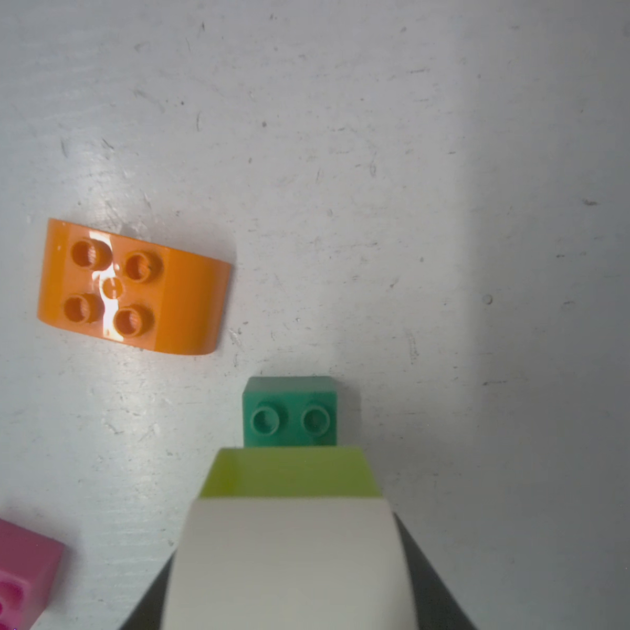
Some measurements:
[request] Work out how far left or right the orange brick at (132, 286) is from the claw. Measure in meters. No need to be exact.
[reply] I'd say 0.05m left.
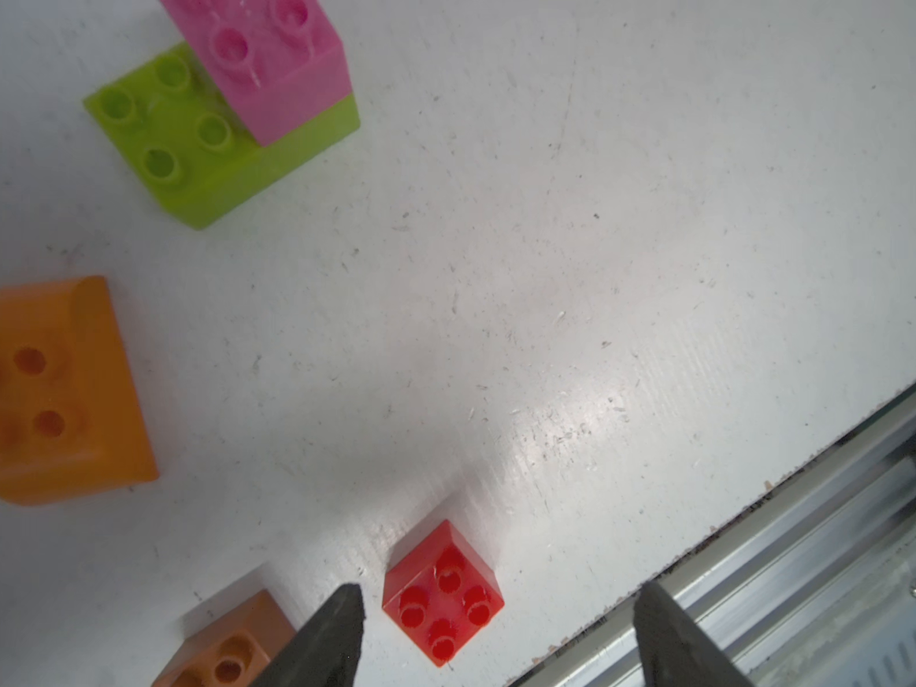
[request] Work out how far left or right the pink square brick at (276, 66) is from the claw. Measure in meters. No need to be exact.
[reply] I'd say 0.05m left.
